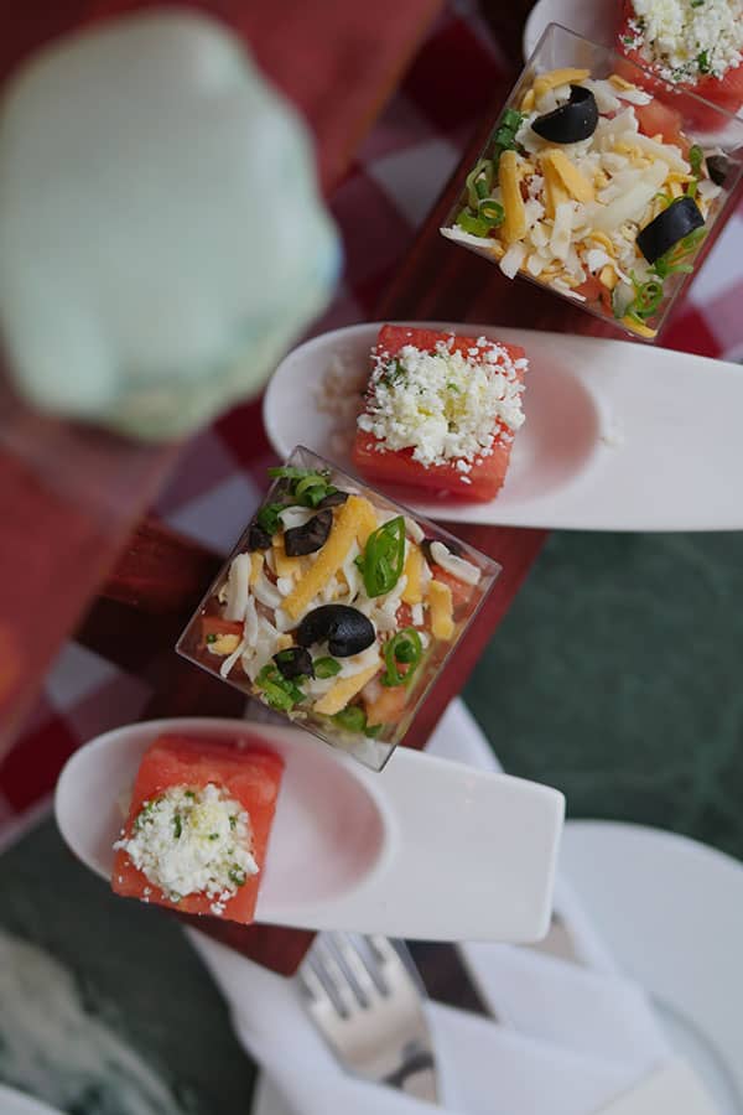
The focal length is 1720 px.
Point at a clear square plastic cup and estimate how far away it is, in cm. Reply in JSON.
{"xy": [338, 608], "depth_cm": 39.8}
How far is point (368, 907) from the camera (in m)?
0.428
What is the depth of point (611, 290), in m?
0.413
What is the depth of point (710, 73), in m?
0.421
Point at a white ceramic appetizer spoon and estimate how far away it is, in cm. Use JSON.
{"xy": [359, 834], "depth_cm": 43.4}
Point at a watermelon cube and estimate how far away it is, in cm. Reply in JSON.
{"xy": [198, 825], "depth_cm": 40.8}
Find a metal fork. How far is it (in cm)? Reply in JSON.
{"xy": [370, 1010], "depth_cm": 50.2}
